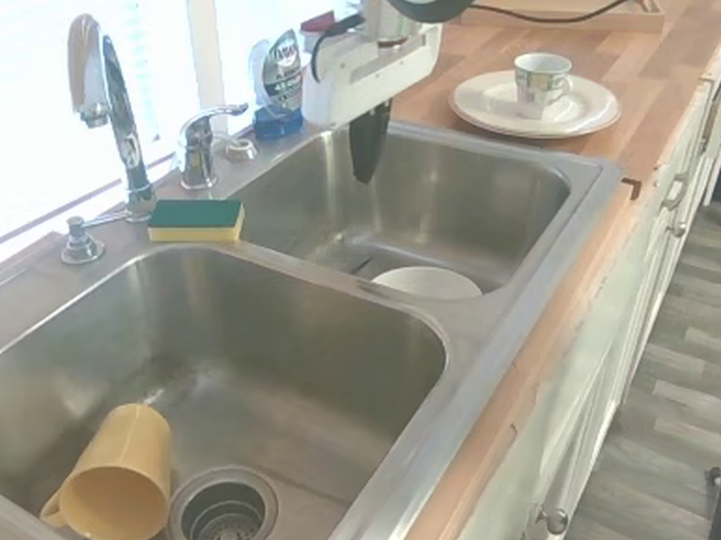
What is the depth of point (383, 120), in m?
0.784
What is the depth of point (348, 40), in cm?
68.2
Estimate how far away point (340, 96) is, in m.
0.685
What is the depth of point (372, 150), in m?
0.789
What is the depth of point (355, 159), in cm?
80.3
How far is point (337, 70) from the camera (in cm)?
66.4
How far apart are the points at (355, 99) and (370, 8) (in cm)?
8.5
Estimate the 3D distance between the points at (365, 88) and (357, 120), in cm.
5.5
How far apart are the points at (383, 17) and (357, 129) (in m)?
0.132
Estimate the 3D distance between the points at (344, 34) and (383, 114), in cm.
12.4
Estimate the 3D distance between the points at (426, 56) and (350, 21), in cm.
14.4
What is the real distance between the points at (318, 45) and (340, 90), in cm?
4.8
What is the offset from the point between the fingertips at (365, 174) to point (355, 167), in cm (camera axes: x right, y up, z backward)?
-1.1, 0.7, 1.0
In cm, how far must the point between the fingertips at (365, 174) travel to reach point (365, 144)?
4.9
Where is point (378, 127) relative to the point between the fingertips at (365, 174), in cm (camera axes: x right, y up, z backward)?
1.2, 4.5, 3.9
